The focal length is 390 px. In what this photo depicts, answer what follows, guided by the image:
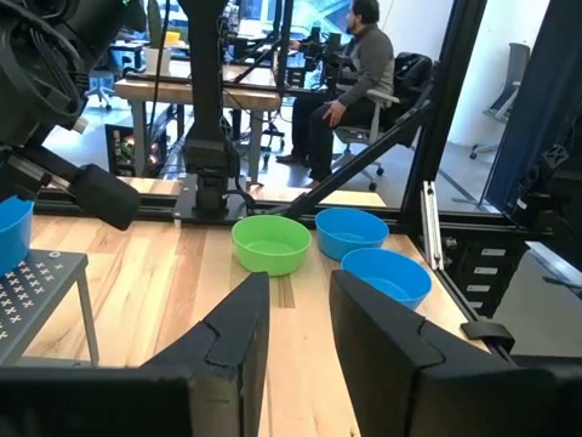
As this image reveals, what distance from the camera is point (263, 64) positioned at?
7.628 feet

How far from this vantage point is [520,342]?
168.8 centimetres

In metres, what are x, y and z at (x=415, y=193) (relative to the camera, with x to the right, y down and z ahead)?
(0.213, -0.043, 0.695)

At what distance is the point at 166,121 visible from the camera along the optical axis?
2.542 metres

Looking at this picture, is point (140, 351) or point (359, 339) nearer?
point (359, 339)

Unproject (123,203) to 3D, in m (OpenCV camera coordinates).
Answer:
(-0.107, -0.010, 0.244)

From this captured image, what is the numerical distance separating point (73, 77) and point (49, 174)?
0.193 ft

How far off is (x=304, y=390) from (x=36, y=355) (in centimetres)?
28.5

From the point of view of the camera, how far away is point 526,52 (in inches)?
127.48

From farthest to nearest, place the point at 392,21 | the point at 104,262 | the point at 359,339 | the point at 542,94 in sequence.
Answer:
the point at 392,21 > the point at 542,94 > the point at 104,262 > the point at 359,339

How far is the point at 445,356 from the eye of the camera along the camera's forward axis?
6.3 cm

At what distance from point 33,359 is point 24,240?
6.33 inches

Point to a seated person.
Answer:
(354,73)

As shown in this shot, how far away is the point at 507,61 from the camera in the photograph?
3383 mm

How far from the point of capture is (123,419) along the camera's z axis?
0.036 metres

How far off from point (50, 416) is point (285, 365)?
418 mm

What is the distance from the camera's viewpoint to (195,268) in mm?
565

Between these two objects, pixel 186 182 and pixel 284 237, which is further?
pixel 186 182
